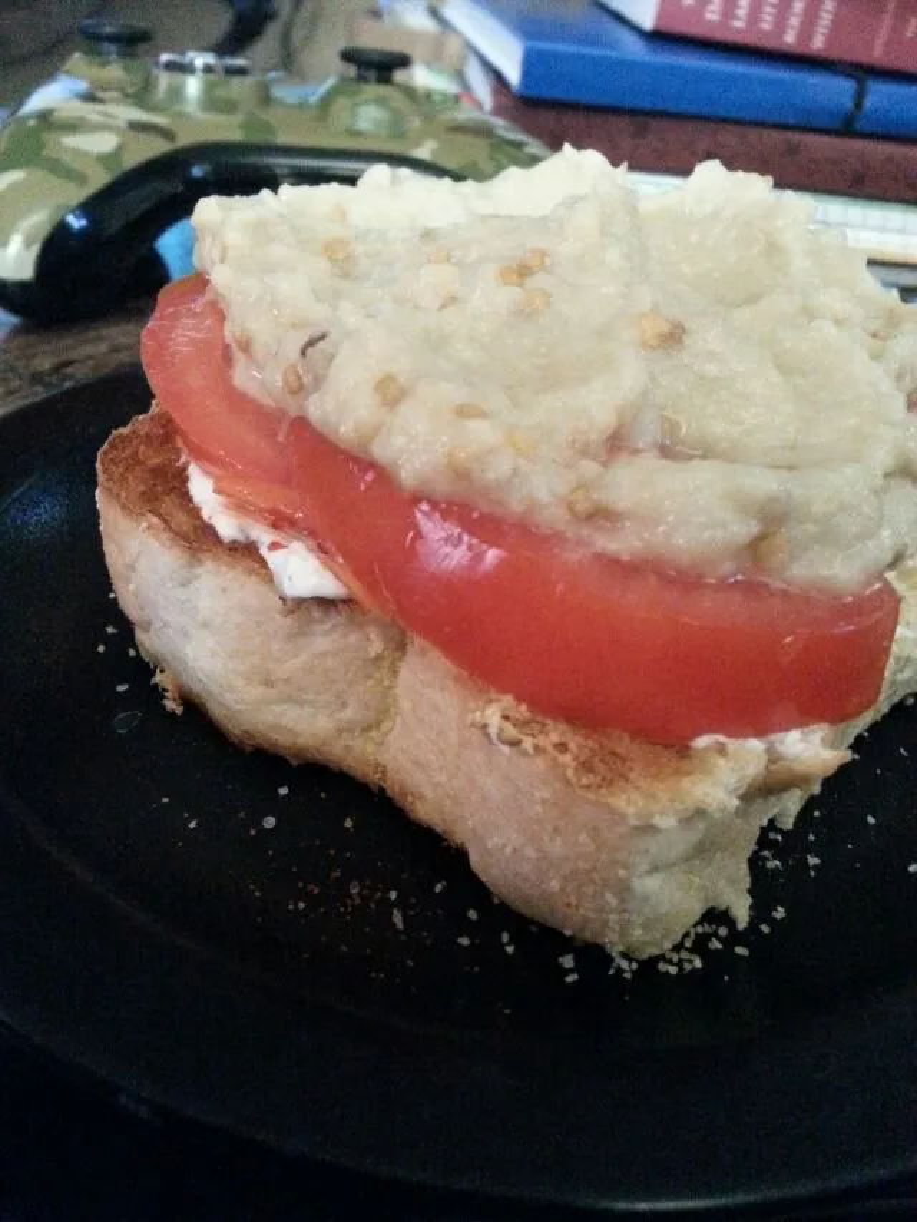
From where this photo was taken, how far away is the red tomato slice at pixel [527, 576] in centimetres? Just the number.
16.2
Is the separation between point [697, 598] and the camera under 10 cm? Write 1 for yes and 0 for no.
0
Which of point [148, 1012] and point [211, 711] is the camera farther from?
point [211, 711]
Estimate depth: point [446, 470]. [centimetres] Just the number.
16.2
